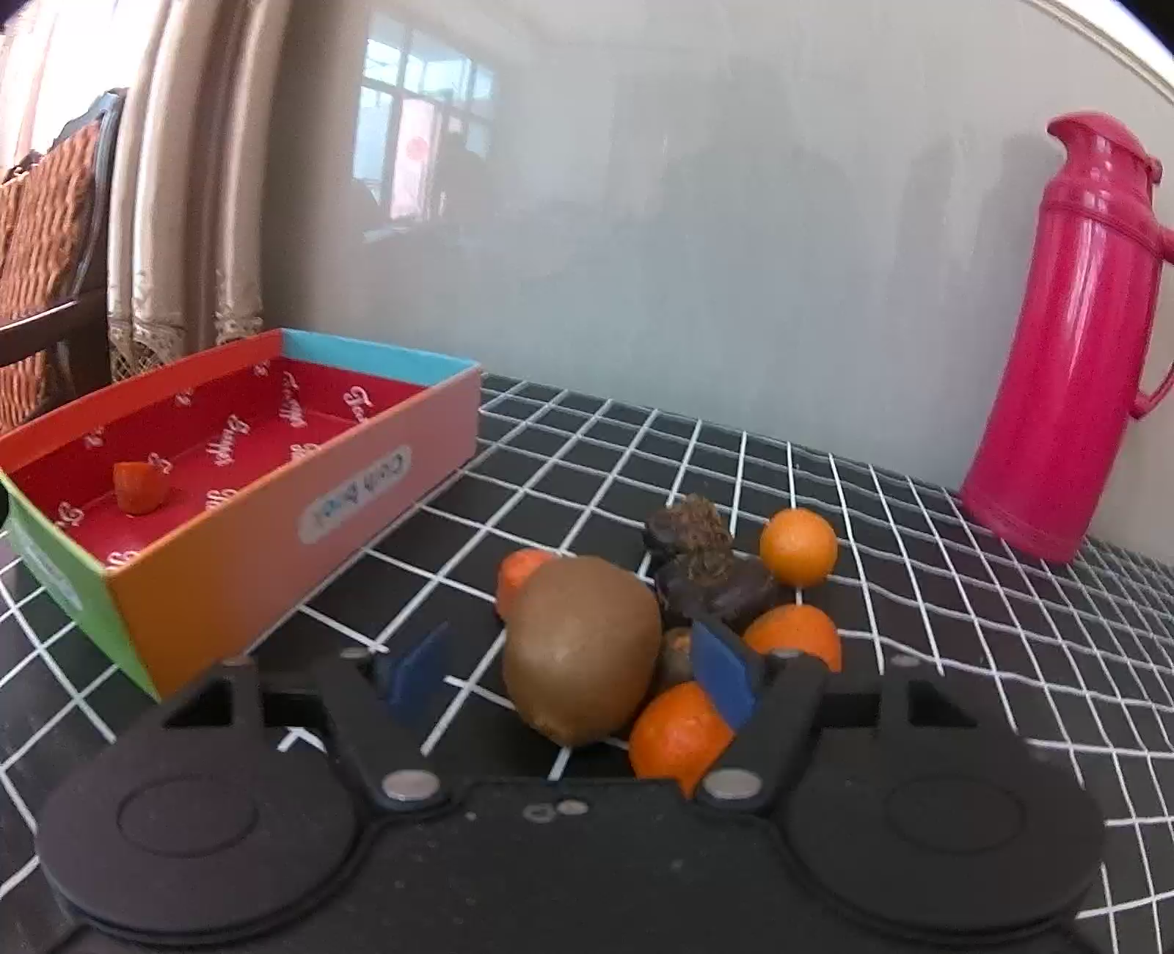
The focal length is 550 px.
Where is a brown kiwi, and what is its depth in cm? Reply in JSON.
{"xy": [580, 654], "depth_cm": 15.0}
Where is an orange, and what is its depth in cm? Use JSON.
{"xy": [805, 627], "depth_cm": 16.8}
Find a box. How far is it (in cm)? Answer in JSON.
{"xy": [165, 591], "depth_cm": 12.7}
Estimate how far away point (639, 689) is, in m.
0.16
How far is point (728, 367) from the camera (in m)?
0.47
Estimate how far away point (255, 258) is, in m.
0.51
